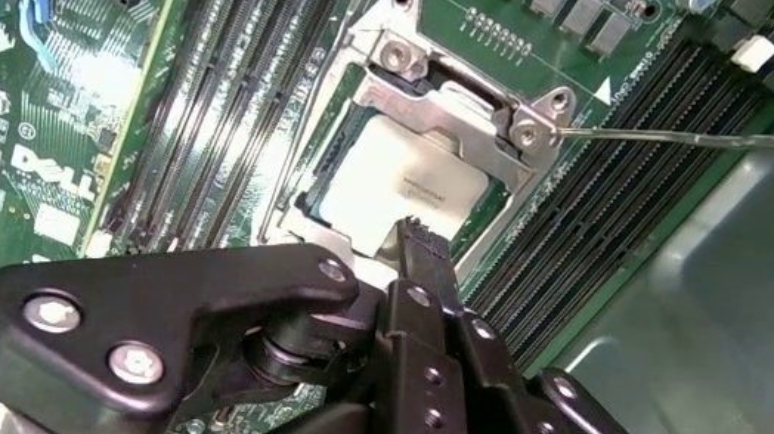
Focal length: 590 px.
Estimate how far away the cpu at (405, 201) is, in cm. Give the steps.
True size: about 4.3 cm
Endpoints: (344, 160), (455, 234)
Size in the image = sqrt((455 - 344)^2 + (234 - 160)^2) = 133 px
Distance from the camera = focal length * true size / size in the image = 590 * 4.3 / 133 = 19.1 cm
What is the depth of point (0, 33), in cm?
16.3
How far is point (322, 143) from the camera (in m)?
0.179
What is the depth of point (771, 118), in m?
0.178
